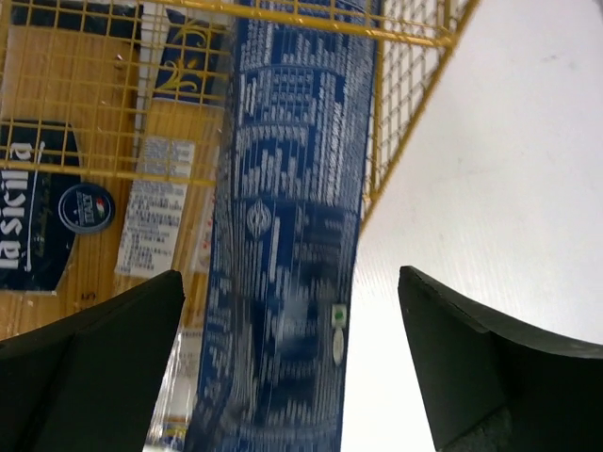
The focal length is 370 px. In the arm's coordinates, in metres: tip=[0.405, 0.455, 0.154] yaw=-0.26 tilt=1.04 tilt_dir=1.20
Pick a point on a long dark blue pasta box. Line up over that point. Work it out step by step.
Long dark blue pasta box: pixel (298, 141)
Going straight down, the gripper lands at: (290, 276)
Offset right in the image ≈ 0.003 m
Offset up in the image ≈ 0.055 m
Image right, in the arm's axes = (cos(yaw), sin(yaw)) = (cos(-0.26), sin(-0.26)) = (0.966, -0.257)
Image up, in the arm's axes = (-sin(yaw), cos(yaw)) = (0.257, 0.966)
Move = offset right × image right + offset up × image up = 0.003 × (0.966, -0.257) + 0.055 × (0.257, 0.966) = (0.017, 0.052) m
Goal = tip + move = (0.405, 0.455) + (0.017, 0.052) = (0.422, 0.507) m
Distance to move = √(0.017² + 0.052²) = 0.055 m
Already lined up (within 0.02 m)? 0.055 ≥ 0.02, so no
